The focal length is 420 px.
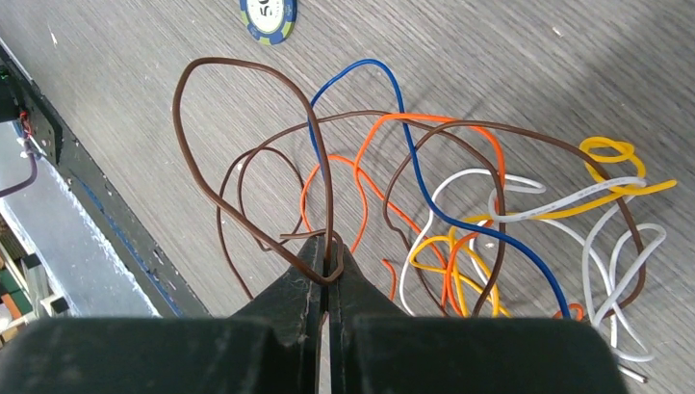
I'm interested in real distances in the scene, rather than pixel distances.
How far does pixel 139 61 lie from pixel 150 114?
0.138 ft

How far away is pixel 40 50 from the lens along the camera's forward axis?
0.43m

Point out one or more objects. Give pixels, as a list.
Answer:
- dark brown wire [232, 61]

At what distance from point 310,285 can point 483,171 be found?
0.355 ft

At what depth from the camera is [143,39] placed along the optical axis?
0.30 meters

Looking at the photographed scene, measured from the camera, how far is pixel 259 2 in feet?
0.71

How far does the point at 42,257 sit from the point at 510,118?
0.94m

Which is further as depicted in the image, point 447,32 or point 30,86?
point 30,86

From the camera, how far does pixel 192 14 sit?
0.849ft

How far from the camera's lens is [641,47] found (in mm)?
133

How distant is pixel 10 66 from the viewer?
490mm

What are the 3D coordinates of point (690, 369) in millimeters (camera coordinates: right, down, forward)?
(129, 65, 158)

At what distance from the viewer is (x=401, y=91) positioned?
0.621 ft

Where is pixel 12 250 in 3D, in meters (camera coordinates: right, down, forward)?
(-2.724, 0.437, 3.256)

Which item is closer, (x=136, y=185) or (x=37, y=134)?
(x=136, y=185)

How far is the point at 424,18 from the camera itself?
0.561 ft

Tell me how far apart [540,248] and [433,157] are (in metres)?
0.06
